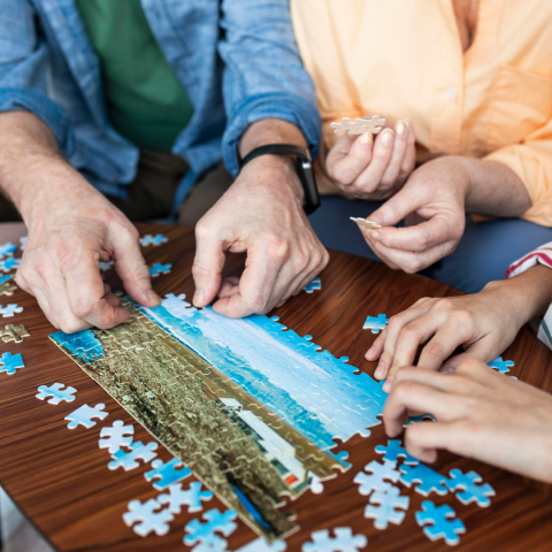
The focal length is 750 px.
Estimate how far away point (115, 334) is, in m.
0.542
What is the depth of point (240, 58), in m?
0.779
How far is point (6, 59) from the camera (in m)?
0.751
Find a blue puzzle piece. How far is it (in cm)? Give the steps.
Pixel: (211, 527)
Endpoints: (184, 538), (236, 515)
Size in pixels = sqrt((236 - 184)**2 + (538 - 515)**2) = 57 px
Actual size ~ 2.9 cm
Depth = focal length * actual size / size in pixels = 750 * 2.9 / 57 = 38.2 cm
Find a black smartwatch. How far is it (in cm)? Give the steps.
Pixel: (300, 169)
Endpoints: (236, 145), (319, 196)
Size in pixels = sqrt((319 - 236)**2 + (196 - 145)**2) = 97 px
Actual size ~ 8.3 cm
Depth = focal length * actual size / size in pixels = 750 * 8.3 / 97 = 64.2 cm
